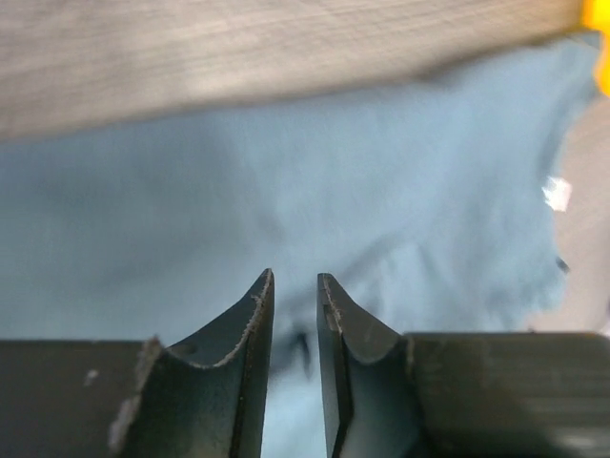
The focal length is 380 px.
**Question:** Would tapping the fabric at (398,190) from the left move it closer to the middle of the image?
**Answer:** no

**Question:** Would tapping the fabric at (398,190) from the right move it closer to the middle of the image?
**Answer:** yes

